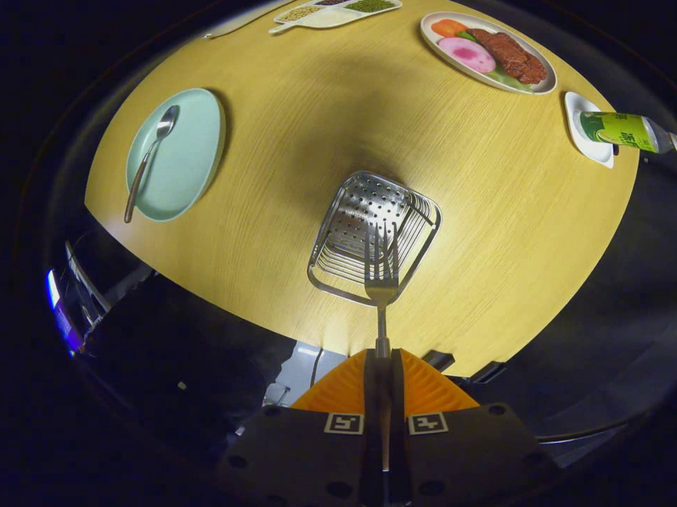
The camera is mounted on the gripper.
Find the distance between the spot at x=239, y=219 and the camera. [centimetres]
26.5 centimetres

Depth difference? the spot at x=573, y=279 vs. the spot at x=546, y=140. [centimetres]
6.8 centimetres

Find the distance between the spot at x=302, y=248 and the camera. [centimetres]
27.0 centimetres

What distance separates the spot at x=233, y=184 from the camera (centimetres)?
24.9 centimetres

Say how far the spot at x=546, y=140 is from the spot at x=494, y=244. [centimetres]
18.2 centimetres

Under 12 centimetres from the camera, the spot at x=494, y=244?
no

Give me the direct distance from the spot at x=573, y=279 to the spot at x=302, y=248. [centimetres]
43.1 centimetres

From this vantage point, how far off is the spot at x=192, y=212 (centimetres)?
26.8 centimetres

